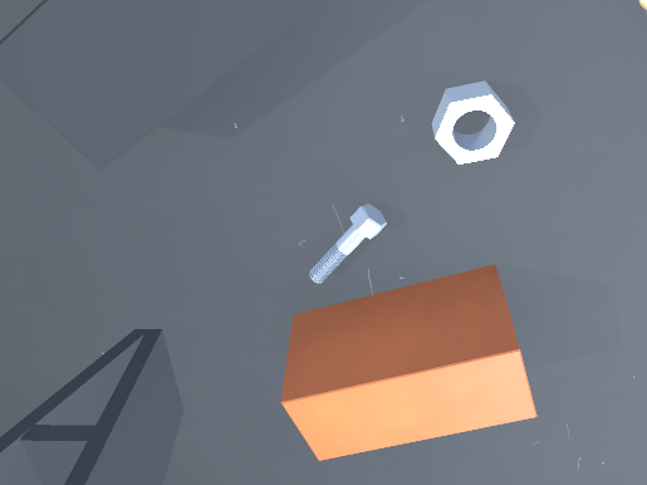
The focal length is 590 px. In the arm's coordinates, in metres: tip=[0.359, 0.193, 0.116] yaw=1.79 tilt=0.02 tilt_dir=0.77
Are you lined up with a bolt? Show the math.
Bolt: at (361, 228)
Where the gripper would land: (399, 32)
Error right in the picture ≈ -0.014 m
Error up in the picture ≈ -0.077 m
Picture right, in the arm's axes = (cos(yaw), sin(yaw)) = (cos(1.79), sin(1.79)) = (-0.217, 0.976)
Picture up, in the arm's axes = (-sin(yaw), cos(yaw)) = (-0.976, -0.217)
Move = error right × picture right + error up × picture up = -0.014 × (-0.217, 0.976) + (-0.077) × (-0.976, -0.217) = (0.078, 0.003) m
Goal = tip + move = (0.359, 0.193) + (0.078, 0.003) = (0.437, 0.196) m
Length of the move = √(0.078² + 0.003²) = 0.078 m
Lined up (within 0.02 m)? 0.078 ≥ 0.02, so no
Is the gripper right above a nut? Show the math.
Nut: at (476, 141)
Where the gripper would land: (399, 32)
Error right in the picture ≈ 0.031 m
Error up in the picture ≈ -0.040 m
Picture right, in the arm's axes = (cos(yaw), sin(yaw)) = (cos(1.79), sin(1.79)) = (-0.217, 0.976)
Picture up, in the arm's axes = (-sin(yaw), cos(yaw)) = (-0.976, -0.217)
Move = error right × picture right + error up × picture up = 0.031 × (-0.217, 0.976) + (-0.040) × (-0.976, -0.217) = (0.032, 0.039) m
Goal = tip + move = (0.359, 0.193) + (0.032, 0.039) = (0.391, 0.232) m
Length of the move = √(0.032² + 0.039²) = 0.050 m
Lined up (within 0.02 m)? 0.050 ≥ 0.02, so no
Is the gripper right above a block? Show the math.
Block: at (406, 366)
Where the gripper would land: (399, 32)
Error right in the picture ≈ 0.005 m
Error up in the picture ≈ -0.120 m
Picture right, in the arm's axes = (cos(yaw), sin(yaw)) = (cos(1.79), sin(1.79)) = (-0.217, 0.976)
Picture up, in the arm's axes = (-sin(yaw), cos(yaw)) = (-0.976, -0.217)
Move = error right × picture right + error up × picture up = 0.005 × (-0.217, 0.976) + (-0.120) × (-0.976, -0.217) = (0.116, 0.031) m
Goal = tip + move = (0.359, 0.193) + (0.116, 0.031) = (0.475, 0.224) m
Length of the move = √(0.116² + 0.031²) = 0.120 m
Lined up (within 0.02 m)? 0.120 ≥ 0.02, so no
